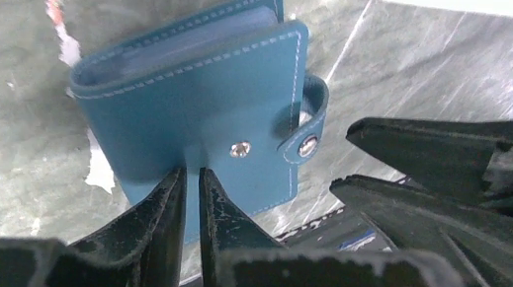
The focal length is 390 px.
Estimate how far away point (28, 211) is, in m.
0.15
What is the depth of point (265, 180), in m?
0.17
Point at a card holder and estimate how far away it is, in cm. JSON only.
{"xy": [207, 91], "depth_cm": 12.2}
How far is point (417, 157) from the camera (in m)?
0.15
